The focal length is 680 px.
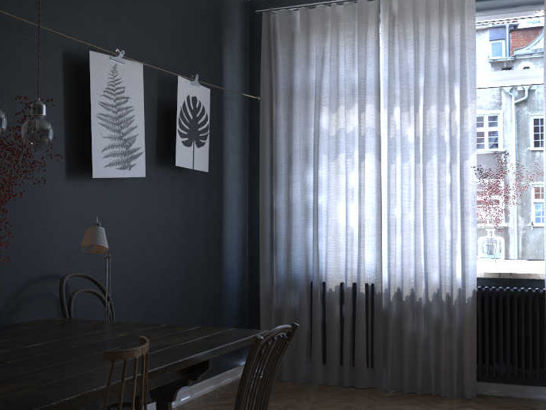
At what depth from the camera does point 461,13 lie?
4535mm

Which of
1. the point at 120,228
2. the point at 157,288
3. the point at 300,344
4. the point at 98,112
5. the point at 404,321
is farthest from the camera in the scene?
the point at 300,344

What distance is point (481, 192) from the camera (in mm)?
4547

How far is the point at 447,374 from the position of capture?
179 inches

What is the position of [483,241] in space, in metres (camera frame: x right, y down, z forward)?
(1.45, 0.25, 4.63)

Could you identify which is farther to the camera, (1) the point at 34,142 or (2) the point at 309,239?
(2) the point at 309,239

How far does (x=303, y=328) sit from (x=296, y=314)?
0.12 meters

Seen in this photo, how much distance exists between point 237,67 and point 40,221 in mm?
2376

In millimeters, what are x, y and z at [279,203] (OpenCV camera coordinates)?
(53, -9, 5148)

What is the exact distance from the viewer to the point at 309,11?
5.08 m

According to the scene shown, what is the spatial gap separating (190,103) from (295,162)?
3.31 feet

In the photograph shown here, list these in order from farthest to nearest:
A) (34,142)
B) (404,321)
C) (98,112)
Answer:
(404,321) > (98,112) > (34,142)

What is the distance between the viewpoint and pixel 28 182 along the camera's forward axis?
332 cm

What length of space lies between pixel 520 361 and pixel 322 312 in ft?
4.64

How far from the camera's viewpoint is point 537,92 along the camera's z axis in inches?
186

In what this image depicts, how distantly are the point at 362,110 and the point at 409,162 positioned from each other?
0.51 m

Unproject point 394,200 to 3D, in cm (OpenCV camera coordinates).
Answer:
(84, -3, 470)

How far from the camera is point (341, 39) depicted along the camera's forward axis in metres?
4.98

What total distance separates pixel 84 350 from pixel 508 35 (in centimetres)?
378

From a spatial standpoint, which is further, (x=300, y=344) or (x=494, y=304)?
(x=300, y=344)

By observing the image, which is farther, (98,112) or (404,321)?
(404,321)

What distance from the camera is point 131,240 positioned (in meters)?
4.05

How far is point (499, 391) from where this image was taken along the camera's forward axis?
456 cm
